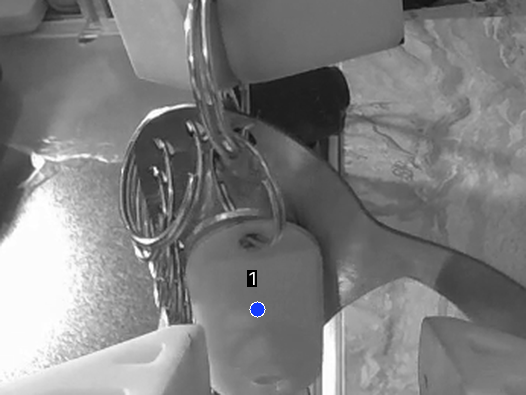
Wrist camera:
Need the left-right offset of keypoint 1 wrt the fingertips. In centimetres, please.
1.0 to the left
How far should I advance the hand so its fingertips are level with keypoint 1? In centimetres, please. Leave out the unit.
0.9
